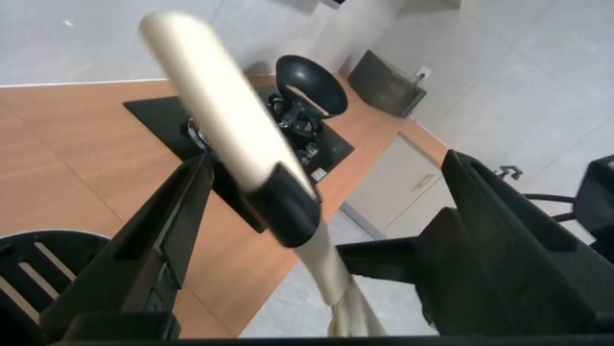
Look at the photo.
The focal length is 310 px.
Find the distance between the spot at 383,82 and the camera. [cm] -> 176.2 cm.
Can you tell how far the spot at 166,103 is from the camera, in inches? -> 31.3 in.
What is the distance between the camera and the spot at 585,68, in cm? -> 158.9 cm.
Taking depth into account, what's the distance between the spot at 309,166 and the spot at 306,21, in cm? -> 64.2 cm.
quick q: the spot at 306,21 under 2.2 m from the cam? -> Yes.
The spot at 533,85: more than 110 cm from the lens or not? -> Yes.
